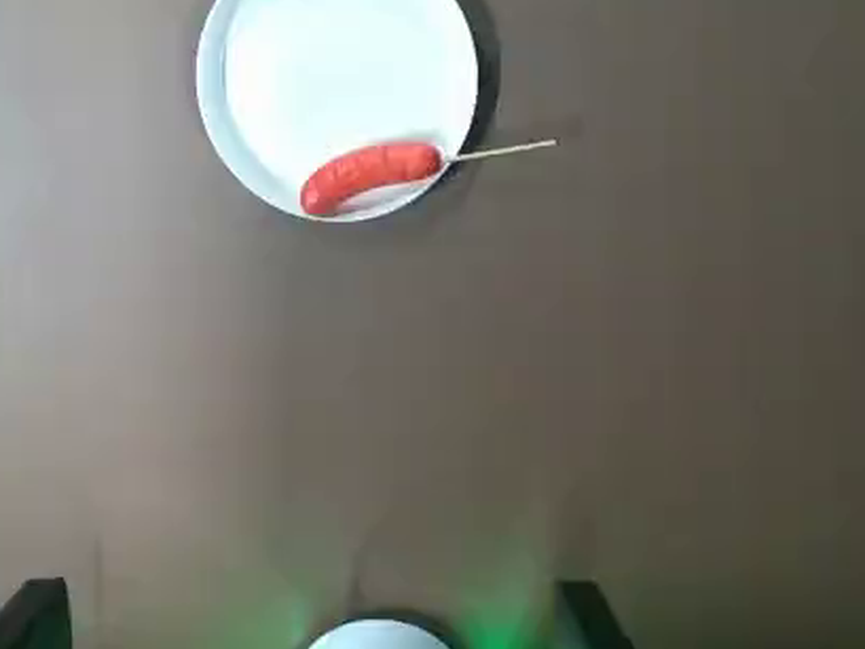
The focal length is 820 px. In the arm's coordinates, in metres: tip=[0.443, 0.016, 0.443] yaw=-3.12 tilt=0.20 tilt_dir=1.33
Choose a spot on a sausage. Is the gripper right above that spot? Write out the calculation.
Sausage: at (381, 165)
Spot straight below the gripper: (385, 189)
Error right in the picture ~ -0.003 m
Error up in the picture ~ 0.019 m
Picture right, in the arm's axes = (cos(yaw), sin(yaw)) = (cos(-3.12), sin(-3.12)) = (-1.000, -0.022)
Picture up, in the arm's axes = (-sin(yaw), cos(yaw)) = (0.022, -1.000)
Move = error right * picture right + error up * picture up = -0.003 * (-1.000, -0.022) + 0.019 * (0.022, -1.000) = (0.003, -0.019) m
New position = tip + move = (0.443, 0.016) + (0.003, -0.019) = (0.446, -0.003) m
Distance to move = sqrt(0.003**2 + (-0.019)**2) = 0.019 m
Lined up (within 0.02 m)? 0.019 < 0.02, so yes
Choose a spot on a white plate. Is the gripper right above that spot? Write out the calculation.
White plate: at (339, 49)
Spot straight below the gripper: (385, 189)
Error right in the picture ~ -0.031 m
Error up in the picture ~ 0.092 m
Picture right, in the arm's axes = (cos(yaw), sin(yaw)) = (cos(-3.12), sin(-3.12)) = (-1.000, -0.022)
Picture up, in the arm's axes = (-sin(yaw), cos(yaw)) = (0.022, -1.000)
Move = error right * picture right + error up * picture up = -0.031 * (-1.000, -0.022) + 0.092 * (0.022, -1.000) = (0.033, -0.091) m
New position = tip + move = (0.443, 0.016) + (0.033, -0.091) = (0.476, -0.075) m
Distance to move = sqrt(0.033**2 + (-0.091)**2) = 0.097 m
Lined up (within 0.02 m)? 0.097 >= 0.02, so no
